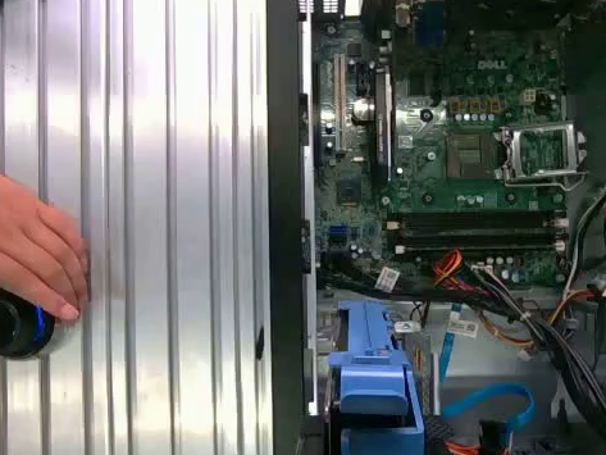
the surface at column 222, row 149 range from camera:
48.3 centimeters.
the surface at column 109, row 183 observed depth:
48.6 centimeters.
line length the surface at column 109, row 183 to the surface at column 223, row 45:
16.8 centimeters.
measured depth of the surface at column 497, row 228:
44.0 centimeters.
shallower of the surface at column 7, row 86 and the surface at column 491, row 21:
The surface at column 491, row 21.
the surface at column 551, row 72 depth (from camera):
45.1 centimeters.
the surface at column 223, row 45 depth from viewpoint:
48.9 centimeters.
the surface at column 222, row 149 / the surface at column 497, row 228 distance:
26.1 centimeters.
